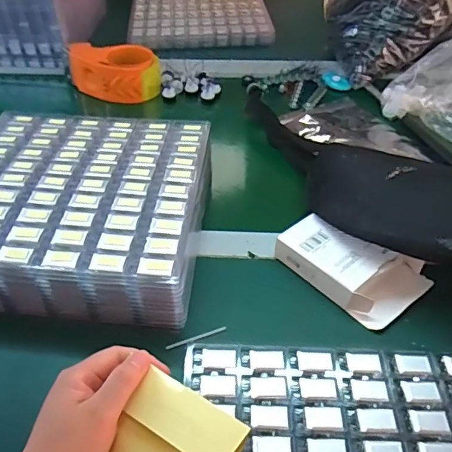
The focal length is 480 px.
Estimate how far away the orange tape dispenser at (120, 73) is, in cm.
78.3
